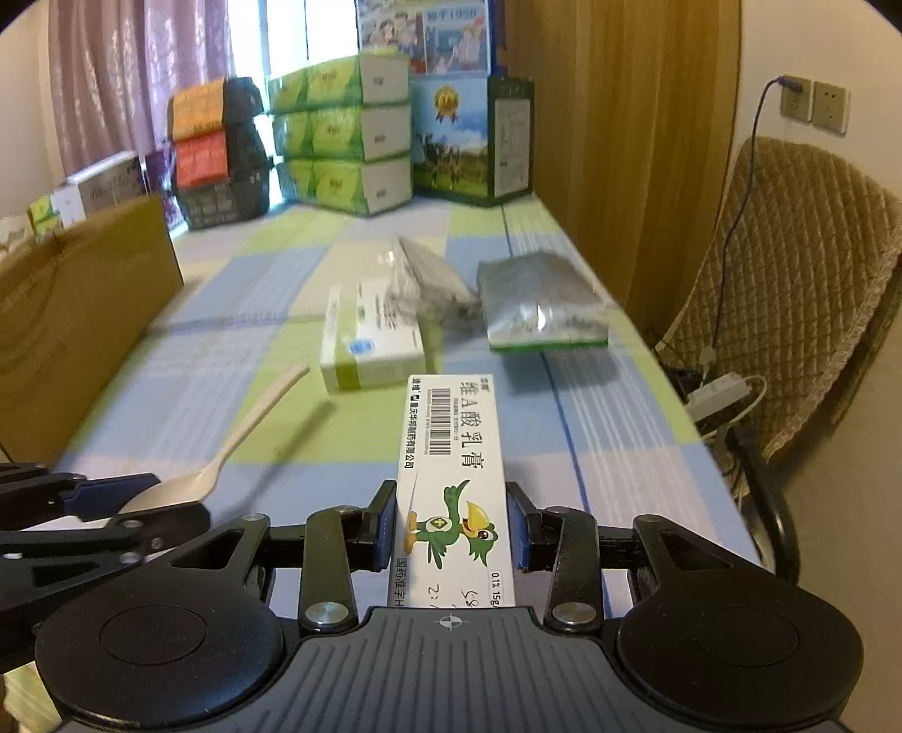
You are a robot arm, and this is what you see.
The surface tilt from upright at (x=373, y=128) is 1 degree.
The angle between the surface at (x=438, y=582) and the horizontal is 7 degrees.
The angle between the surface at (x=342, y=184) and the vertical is 2 degrees.
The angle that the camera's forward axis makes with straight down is 52 degrees.
